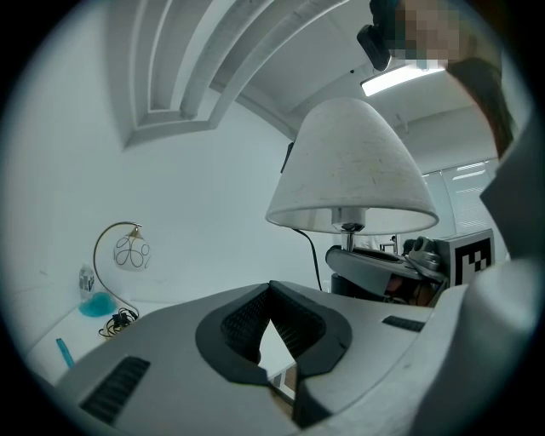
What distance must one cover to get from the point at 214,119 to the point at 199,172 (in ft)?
1.266

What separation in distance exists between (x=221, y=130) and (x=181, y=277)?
1.051 m

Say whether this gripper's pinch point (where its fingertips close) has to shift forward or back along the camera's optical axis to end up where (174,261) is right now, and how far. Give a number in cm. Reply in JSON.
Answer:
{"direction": "forward", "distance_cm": 45.6}

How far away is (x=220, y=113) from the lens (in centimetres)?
64.9

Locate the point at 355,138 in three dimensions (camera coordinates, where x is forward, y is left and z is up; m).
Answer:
(0.076, -0.062, 0.060)

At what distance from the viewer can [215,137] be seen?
81.4 centimetres

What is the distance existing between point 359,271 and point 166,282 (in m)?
0.804

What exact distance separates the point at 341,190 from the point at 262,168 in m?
1.100

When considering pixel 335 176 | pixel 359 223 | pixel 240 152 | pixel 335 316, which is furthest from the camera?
pixel 240 152

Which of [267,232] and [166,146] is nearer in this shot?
[166,146]

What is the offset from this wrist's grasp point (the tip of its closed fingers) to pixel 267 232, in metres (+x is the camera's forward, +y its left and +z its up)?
(0.900, 0.040, -0.062)

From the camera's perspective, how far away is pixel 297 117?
1.879 metres

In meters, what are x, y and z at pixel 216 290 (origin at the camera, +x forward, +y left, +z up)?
(0.680, 0.332, -0.437)

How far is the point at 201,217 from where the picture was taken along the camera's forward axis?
70.1cm

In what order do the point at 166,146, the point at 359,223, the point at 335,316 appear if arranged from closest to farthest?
the point at 335,316 → the point at 359,223 → the point at 166,146

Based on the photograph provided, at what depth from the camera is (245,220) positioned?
89.6 centimetres

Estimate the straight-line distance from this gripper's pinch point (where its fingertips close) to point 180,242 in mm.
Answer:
707

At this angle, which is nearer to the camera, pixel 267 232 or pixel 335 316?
pixel 335 316

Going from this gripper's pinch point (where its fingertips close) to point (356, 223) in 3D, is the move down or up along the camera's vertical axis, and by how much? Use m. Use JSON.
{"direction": "up", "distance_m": 0.047}

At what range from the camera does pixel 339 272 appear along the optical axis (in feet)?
0.440

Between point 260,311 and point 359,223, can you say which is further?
point 359,223

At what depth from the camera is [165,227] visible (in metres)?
0.563

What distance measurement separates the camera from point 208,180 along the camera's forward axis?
0.755 metres

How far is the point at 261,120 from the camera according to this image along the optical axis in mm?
1181

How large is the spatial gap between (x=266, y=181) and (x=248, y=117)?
2.317 feet

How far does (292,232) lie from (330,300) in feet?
3.778

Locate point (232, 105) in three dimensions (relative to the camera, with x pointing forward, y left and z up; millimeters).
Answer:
(958, 370, 1078)
